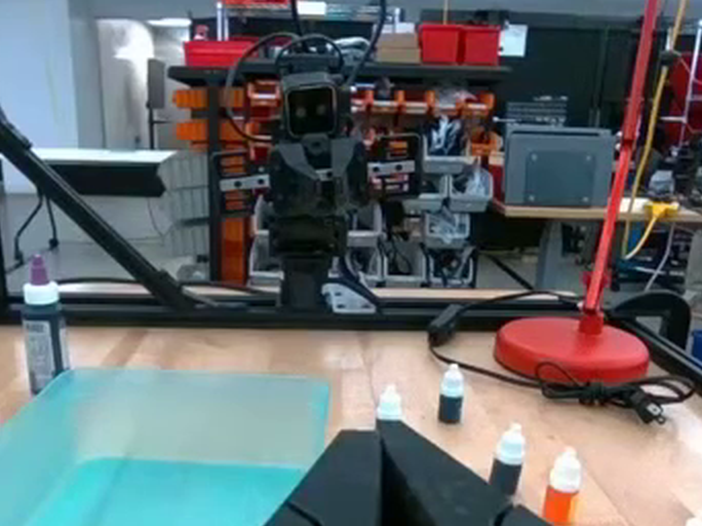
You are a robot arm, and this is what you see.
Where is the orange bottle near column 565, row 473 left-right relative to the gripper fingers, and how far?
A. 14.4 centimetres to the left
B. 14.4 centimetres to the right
B.
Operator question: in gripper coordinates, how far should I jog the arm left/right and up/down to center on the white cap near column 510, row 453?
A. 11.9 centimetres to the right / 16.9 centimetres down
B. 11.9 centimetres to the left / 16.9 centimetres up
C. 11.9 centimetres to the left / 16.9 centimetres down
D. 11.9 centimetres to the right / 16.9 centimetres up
A.
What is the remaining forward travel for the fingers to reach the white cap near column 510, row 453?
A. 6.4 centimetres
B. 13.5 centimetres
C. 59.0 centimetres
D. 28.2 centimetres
D.
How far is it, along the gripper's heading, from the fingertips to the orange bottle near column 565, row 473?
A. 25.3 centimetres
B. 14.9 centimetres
A.
